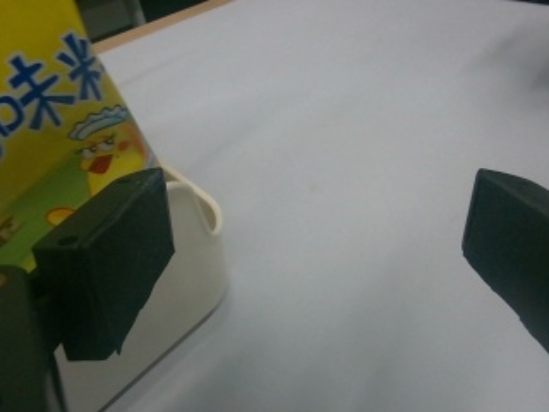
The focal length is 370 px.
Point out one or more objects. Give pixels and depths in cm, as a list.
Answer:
- yellow pouch (26, 129): 10.4 cm

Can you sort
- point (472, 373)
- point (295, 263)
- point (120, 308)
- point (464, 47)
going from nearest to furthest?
point (120, 308), point (472, 373), point (295, 263), point (464, 47)

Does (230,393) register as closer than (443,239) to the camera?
Yes

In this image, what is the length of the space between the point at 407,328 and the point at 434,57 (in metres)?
0.301

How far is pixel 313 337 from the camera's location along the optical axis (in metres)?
0.172

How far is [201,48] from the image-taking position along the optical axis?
432mm

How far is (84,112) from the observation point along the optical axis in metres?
0.113

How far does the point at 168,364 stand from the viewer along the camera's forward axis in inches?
6.66

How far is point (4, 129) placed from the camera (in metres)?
0.100

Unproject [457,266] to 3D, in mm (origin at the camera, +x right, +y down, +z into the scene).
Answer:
(96, 32, 191)

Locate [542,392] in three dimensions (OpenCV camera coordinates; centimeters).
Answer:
(11.0, 7.6, 14.5)

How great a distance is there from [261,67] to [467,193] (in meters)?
0.242

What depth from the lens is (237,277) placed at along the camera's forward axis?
7.85 inches

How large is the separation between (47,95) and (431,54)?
0.371 metres

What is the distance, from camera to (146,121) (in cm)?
32.3

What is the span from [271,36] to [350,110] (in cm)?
19.2

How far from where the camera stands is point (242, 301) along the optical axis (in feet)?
0.620

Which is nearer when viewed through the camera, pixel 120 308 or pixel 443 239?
pixel 120 308
